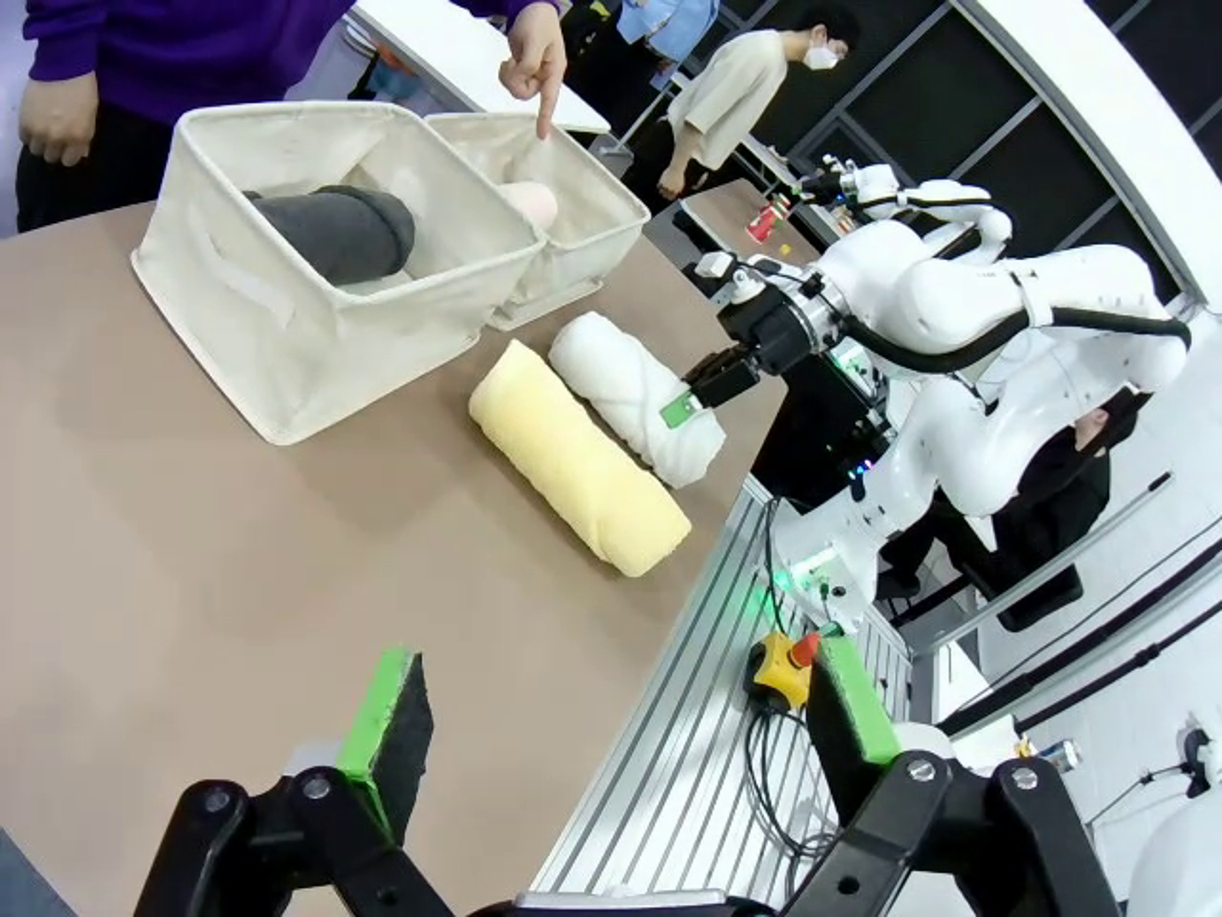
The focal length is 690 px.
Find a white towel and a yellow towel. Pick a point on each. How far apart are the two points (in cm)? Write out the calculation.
White towel: at (631, 392), depth ~ 69.8 cm
Yellow towel: at (573, 455), depth ~ 56.1 cm
Gap in the image plane ~ 8.4 cm
Depth gap = 69.8 - 56.1 = 13.7 cm
Straight-line distance = sqrt(gap in the image plane**2 + depth gap**2) = sqrt(8.4**2 + 13.7**2) = 16.1 cm
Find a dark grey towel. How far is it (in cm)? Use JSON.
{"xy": [342, 226], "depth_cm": 51.5}
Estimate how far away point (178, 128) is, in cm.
36.7
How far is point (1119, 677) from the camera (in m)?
1.13
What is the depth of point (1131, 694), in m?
1.85
